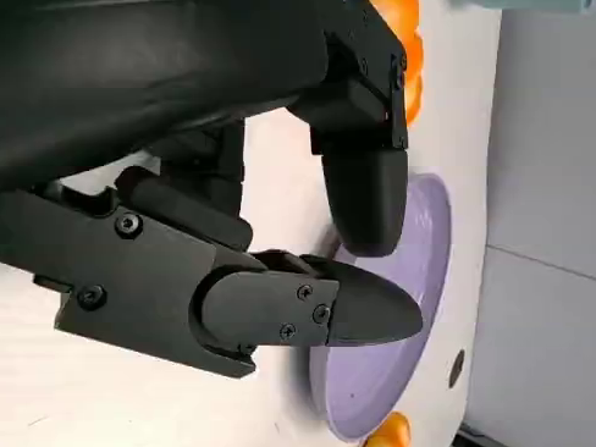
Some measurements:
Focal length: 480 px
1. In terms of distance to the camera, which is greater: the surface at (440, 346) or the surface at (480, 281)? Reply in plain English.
Of the surface at (440, 346) and the surface at (480, 281), the camera is farther from the surface at (480, 281).
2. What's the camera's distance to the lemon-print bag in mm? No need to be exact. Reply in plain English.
I can't spot any lemon-print bag.
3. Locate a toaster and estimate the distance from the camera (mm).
I'd need a view that shows the toaster, and this one doesn't.
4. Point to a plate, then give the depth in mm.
(426, 266), 400mm
